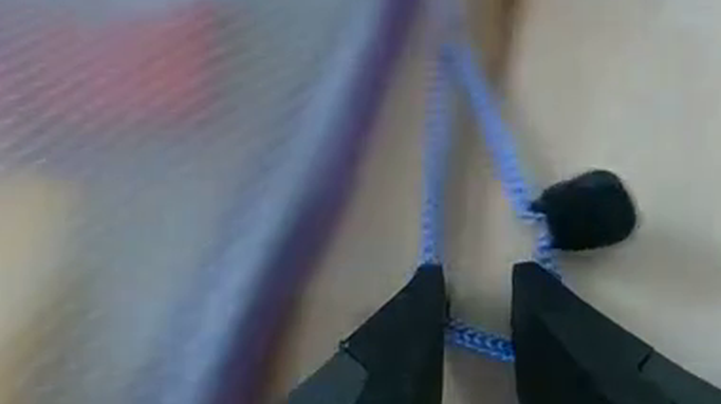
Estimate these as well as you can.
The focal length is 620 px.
Could you check which is nearer to the camera, point (414, 55) or point (611, 376)? Answer in a sentence.
=> Comparing how far point (414, 55) and point (611, 376) are from the camera, the nearer is point (611, 376).
Out of point (435, 340) and point (420, 268), which one is the farther away? Answer in a sentence.
=> As for point (435, 340) and point (420, 268), the farther away is point (420, 268).
What's the z-distance of point (634, 344) from the camera, in centimeters? Answer in a sentence.
=> Seen from the camera, point (634, 344) lies at a depth of 7.4 centimetres.
Given 6 centimetres, is point (515, 403) nearer the camera than that? True or false?
=> False
